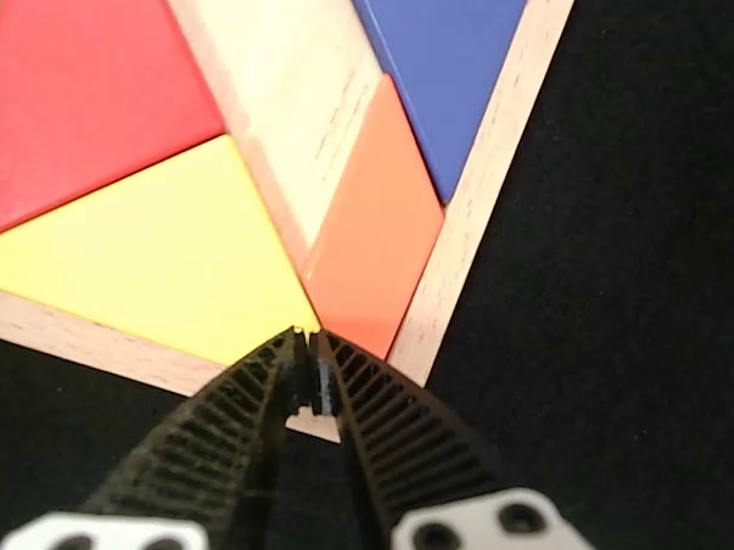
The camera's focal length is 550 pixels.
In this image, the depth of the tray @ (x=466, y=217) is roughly 5.2 in.
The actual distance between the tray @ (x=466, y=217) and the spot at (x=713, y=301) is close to 2.8 in.
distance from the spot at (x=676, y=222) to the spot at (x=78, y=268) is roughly 5.7 in
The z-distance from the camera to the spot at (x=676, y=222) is 5.6 in.
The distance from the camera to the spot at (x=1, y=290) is 4.9 in.
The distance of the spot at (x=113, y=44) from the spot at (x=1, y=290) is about 2.4 in.
